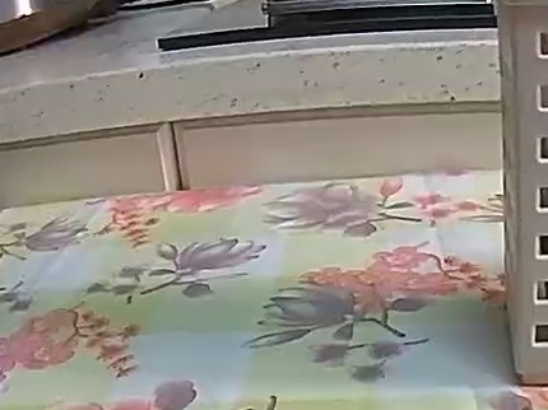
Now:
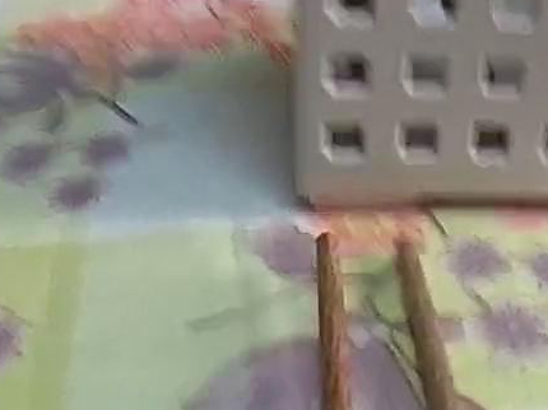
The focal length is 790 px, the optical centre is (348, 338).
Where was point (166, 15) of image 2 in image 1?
[410, 272]
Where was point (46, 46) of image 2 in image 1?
[328, 287]
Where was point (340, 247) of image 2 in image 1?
[541, 405]
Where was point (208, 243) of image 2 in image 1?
[460, 401]
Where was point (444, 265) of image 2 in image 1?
out of view
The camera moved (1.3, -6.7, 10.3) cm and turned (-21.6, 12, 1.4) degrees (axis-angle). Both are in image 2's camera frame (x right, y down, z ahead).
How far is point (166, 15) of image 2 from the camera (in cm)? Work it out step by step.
Same point in image 1: (410, 272)
Lens distortion: too large to triangulate
Depth ≈ 25.9 cm
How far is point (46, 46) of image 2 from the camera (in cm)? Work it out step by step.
Same point in image 1: (328, 287)
Lens distortion: too large to triangulate
Depth ≈ 24.5 cm
